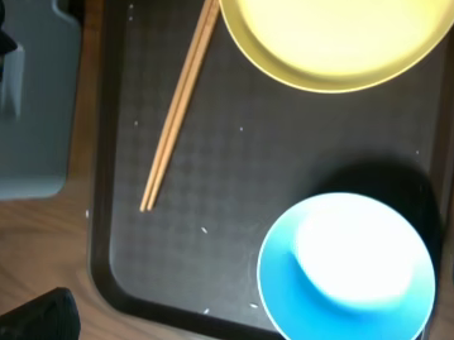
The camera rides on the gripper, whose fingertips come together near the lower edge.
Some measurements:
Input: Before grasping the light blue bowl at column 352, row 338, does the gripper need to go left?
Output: no
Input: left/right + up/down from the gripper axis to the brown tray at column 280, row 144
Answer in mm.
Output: 3 millimetres right, then 44 millimetres down
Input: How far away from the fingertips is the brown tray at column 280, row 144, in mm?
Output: about 247 millimetres
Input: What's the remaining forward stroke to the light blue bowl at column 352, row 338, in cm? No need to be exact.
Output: about 15 centimetres
